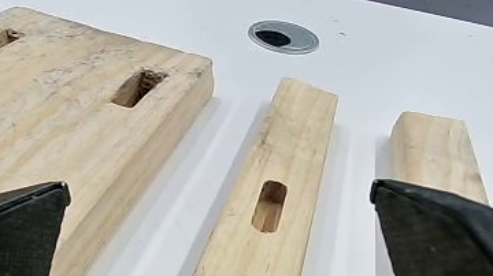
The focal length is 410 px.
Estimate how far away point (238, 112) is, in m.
0.255
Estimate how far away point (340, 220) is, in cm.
19.8
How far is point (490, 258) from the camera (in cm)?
6.0
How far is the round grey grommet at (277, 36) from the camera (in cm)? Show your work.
Actual size ≈ 5.9 cm
Edge pixels: (248, 31), (318, 43)
Size in pixels = √((318 − 248)² + (43 − 31)²) = 71 px
Depth = focal length × actual size ÷ size in pixels = 410 × 5.9 ÷ 71 = 34.1 cm
